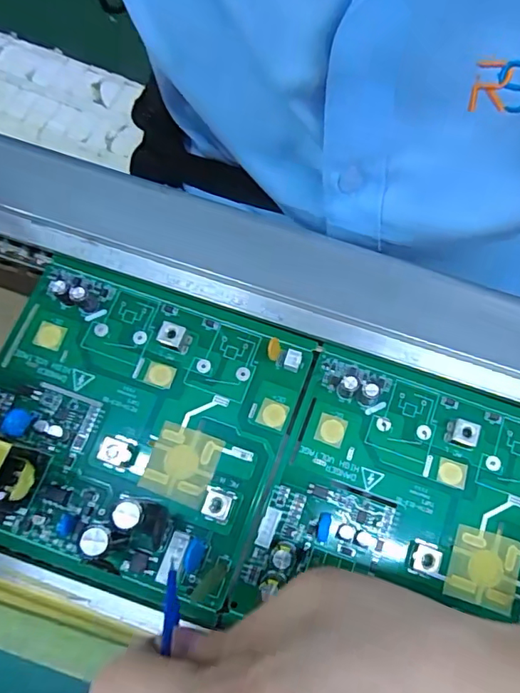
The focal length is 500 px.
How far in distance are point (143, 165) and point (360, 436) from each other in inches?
15.53

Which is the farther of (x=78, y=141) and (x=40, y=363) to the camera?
(x=78, y=141)

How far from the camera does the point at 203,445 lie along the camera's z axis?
21.2cm

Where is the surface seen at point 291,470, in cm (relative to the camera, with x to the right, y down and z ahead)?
(1.4, 5.3, 20.6)

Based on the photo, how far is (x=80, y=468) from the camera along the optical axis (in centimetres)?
21.2

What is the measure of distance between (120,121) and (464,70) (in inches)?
31.17

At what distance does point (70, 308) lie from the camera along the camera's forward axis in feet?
0.776

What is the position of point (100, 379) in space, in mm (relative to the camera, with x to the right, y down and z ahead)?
(-69, 16, 225)

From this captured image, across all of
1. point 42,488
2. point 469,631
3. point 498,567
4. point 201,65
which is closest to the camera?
point 469,631

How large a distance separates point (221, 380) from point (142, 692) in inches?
5.11

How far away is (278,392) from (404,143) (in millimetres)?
119

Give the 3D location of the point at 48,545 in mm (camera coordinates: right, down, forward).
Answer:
(-84, 80, 203)

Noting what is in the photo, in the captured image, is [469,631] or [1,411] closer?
[469,631]

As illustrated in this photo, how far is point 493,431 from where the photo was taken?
0.672 feet

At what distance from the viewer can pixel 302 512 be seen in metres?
0.200

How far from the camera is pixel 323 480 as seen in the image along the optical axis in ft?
0.669

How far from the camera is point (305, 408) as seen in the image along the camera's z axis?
21.5 centimetres

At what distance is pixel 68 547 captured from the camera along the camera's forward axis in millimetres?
203

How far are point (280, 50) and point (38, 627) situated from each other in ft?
0.756

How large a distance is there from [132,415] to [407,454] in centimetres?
12.0

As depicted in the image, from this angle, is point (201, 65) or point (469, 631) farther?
point (201, 65)

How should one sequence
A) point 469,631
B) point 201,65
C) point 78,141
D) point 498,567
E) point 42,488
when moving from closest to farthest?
point 469,631 → point 498,567 → point 42,488 → point 201,65 → point 78,141

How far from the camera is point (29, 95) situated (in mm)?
894
